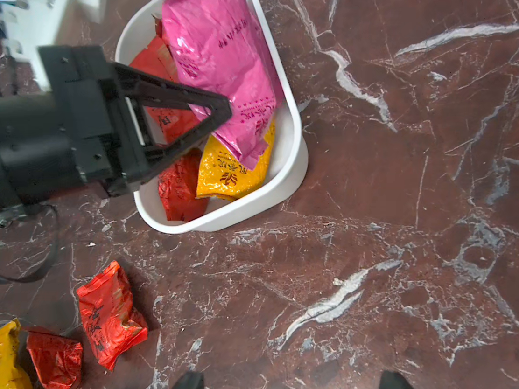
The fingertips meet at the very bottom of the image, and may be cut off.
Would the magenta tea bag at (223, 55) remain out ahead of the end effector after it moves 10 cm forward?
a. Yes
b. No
a.
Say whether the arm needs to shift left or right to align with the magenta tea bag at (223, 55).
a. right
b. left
b.
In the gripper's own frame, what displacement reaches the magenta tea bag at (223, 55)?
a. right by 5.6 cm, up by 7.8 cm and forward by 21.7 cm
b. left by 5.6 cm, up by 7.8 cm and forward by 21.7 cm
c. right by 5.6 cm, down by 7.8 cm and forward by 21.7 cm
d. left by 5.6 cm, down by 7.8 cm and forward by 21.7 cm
b.
